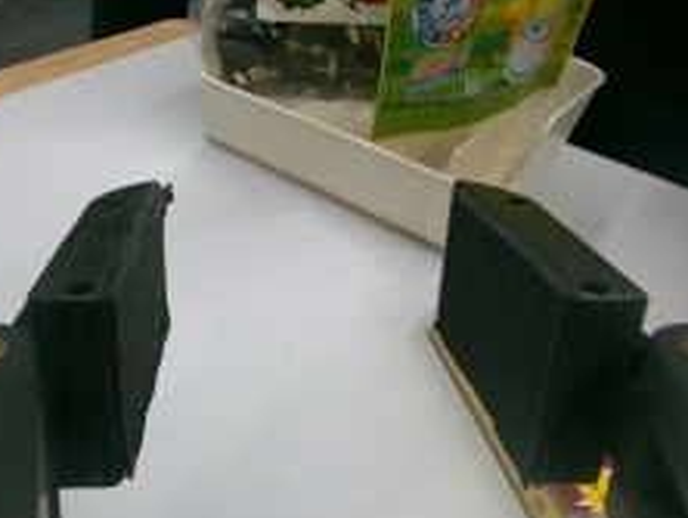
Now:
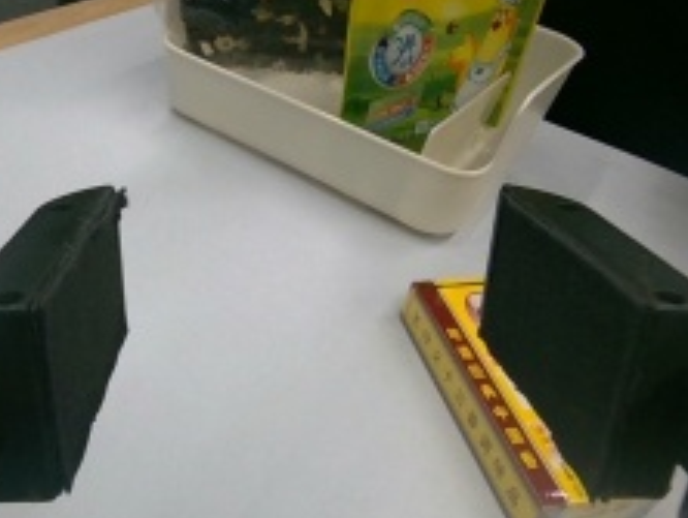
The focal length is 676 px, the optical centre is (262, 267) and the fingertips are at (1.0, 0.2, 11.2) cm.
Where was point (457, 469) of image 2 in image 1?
[483, 478]
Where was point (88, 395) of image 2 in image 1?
[143, 386]
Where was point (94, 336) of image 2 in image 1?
[147, 328]
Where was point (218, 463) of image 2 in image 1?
[256, 469]
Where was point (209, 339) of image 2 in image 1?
[246, 353]
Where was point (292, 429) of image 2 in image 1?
[325, 439]
